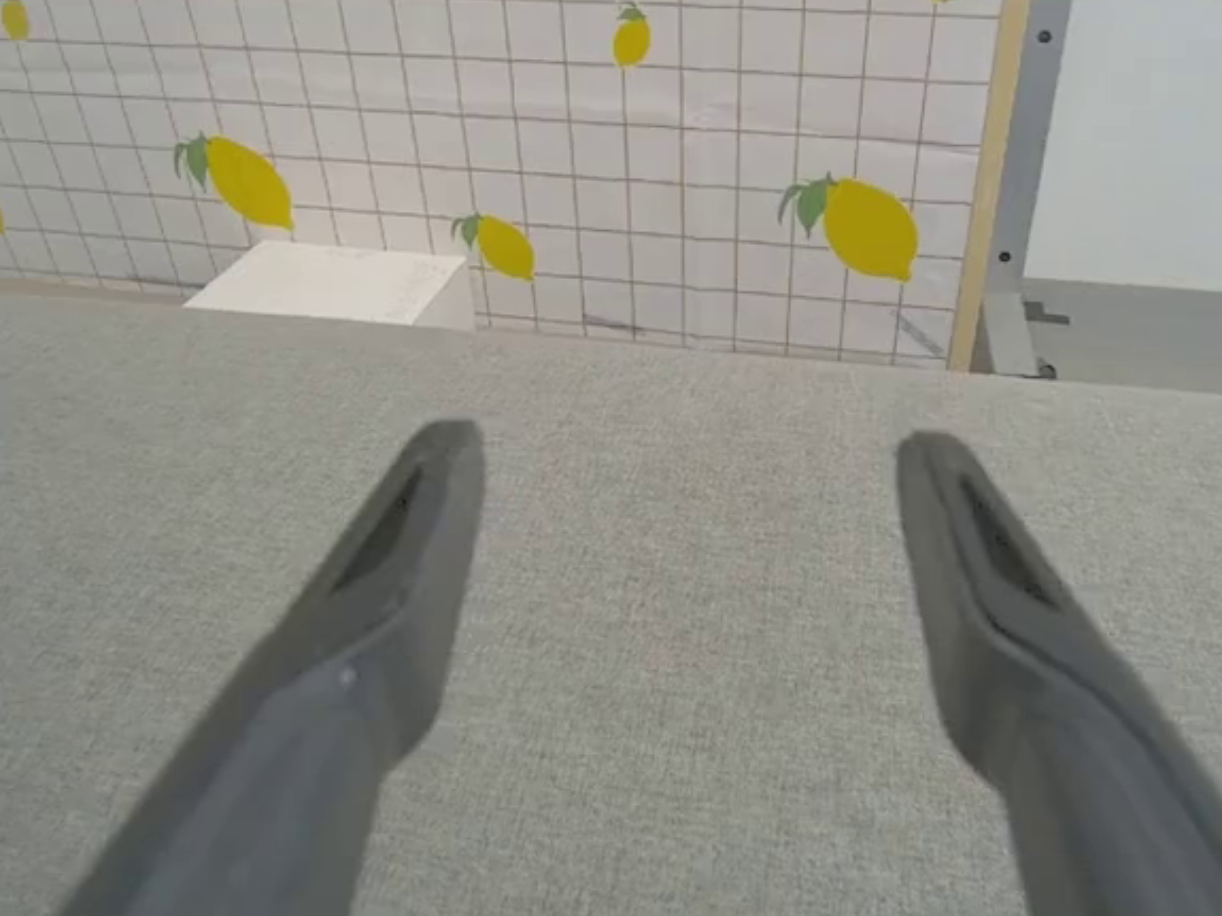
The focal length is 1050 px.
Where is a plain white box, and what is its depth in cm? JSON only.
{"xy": [330, 281], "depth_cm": 96.9}
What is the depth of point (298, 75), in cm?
94.0
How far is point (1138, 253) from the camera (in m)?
1.05
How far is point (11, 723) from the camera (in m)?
0.27
